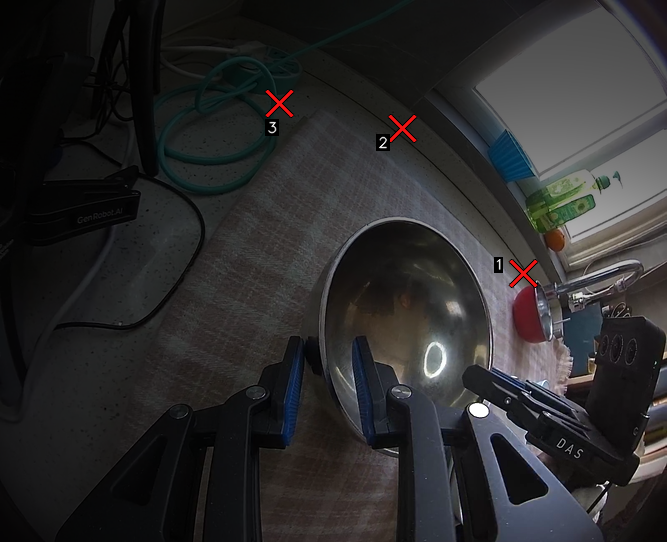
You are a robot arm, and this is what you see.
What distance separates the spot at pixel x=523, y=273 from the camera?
53.7 centimeters.
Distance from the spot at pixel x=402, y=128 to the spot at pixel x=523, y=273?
49.0 centimeters.
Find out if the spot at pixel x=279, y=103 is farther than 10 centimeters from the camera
Yep.
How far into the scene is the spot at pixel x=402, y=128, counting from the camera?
37.8 centimeters.
